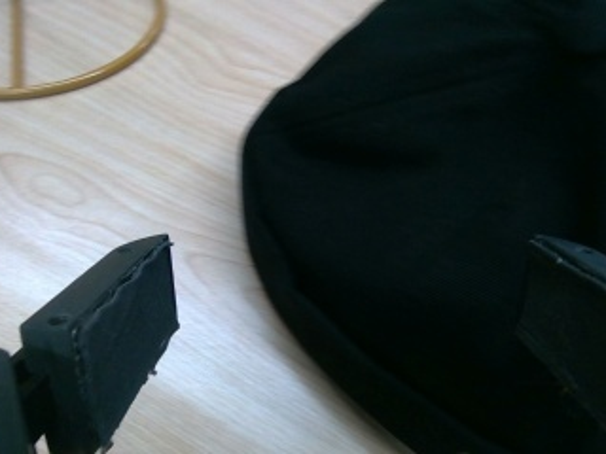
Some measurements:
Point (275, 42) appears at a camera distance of 260 millimeters.
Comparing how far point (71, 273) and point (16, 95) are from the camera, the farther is point (16, 95).
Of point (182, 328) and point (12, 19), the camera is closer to point (182, 328).
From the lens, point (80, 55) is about 225 millimeters away.
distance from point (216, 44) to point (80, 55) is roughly 75 millimeters
